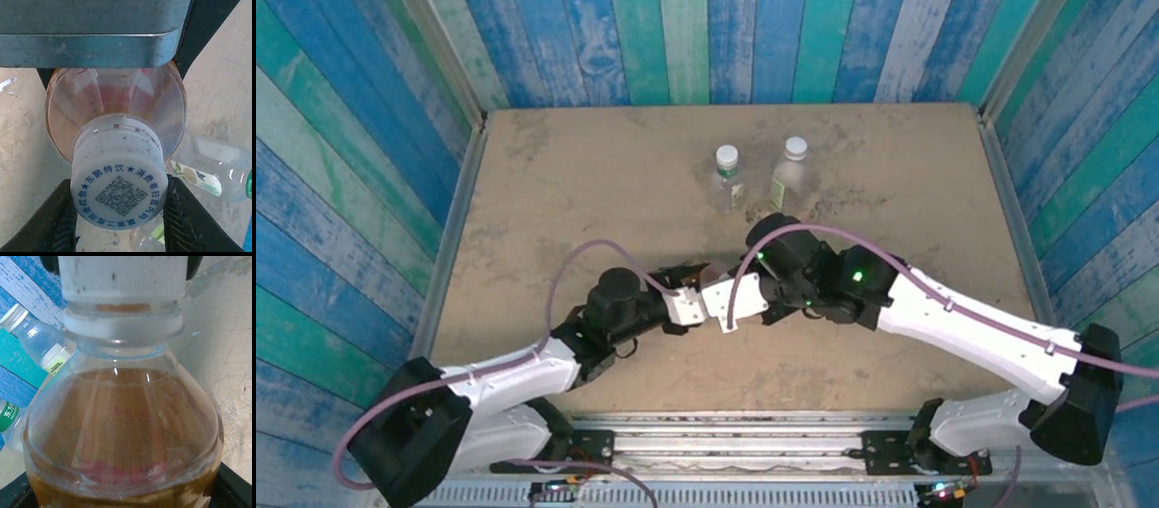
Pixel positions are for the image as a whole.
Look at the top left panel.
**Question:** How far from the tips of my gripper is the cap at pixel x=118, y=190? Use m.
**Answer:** Estimated at 0.010 metres.

